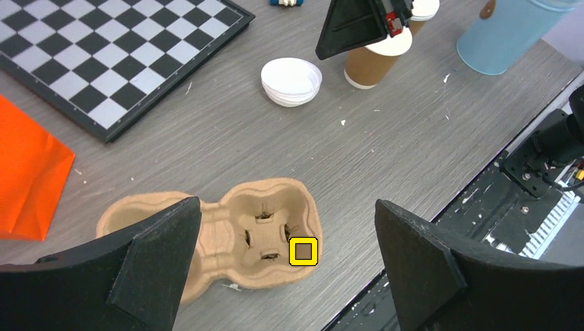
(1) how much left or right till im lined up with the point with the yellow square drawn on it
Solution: 1.5cm to the right
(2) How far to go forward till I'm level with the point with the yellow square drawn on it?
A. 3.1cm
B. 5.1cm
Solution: B
